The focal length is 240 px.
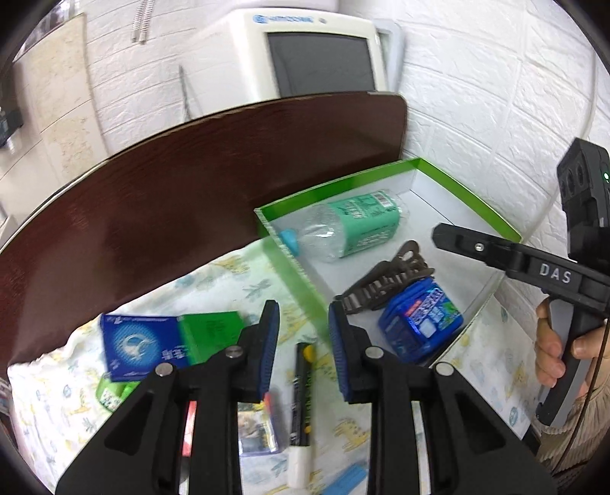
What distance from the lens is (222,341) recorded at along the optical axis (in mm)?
172

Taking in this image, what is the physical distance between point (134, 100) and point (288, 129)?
0.568m

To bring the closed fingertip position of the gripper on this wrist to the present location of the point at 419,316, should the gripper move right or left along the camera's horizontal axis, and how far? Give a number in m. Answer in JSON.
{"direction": "right", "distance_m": 0.091}

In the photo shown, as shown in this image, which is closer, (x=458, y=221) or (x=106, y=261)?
(x=106, y=261)

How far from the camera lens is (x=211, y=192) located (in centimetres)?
19.4

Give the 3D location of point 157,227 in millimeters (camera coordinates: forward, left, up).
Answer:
(180, 134, 20)

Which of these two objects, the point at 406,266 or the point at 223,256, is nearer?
the point at 406,266

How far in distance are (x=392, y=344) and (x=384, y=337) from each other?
0.013 meters

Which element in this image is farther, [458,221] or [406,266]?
[458,221]

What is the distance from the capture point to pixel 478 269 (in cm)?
25.8

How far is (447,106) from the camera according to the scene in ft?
0.770

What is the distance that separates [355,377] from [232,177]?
188 millimetres

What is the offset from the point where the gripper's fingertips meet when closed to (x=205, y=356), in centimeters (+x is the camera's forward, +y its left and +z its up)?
(2.0, 7.5, -4.7)

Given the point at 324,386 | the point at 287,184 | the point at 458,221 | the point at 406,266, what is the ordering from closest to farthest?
1. the point at 324,386
2. the point at 406,266
3. the point at 287,184
4. the point at 458,221

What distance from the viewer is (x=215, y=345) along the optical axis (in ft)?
0.541

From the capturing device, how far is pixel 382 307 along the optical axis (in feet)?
0.738

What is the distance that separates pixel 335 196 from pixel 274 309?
0.652 feet

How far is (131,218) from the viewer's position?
158 mm

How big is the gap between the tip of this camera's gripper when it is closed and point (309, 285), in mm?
42

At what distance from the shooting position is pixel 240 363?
7.1 cm

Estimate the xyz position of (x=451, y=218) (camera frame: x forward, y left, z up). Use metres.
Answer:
(0.314, -0.230, 0.048)

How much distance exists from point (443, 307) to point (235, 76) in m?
0.303

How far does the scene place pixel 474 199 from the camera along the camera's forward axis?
263mm

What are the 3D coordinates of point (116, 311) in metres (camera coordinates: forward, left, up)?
(0.189, 0.210, -0.070)

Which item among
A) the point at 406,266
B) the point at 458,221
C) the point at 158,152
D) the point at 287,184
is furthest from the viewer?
the point at 458,221

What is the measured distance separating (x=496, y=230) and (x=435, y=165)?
0.450ft

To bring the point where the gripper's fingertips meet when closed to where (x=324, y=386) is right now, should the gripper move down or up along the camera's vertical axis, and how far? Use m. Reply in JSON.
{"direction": "down", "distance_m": 0.087}
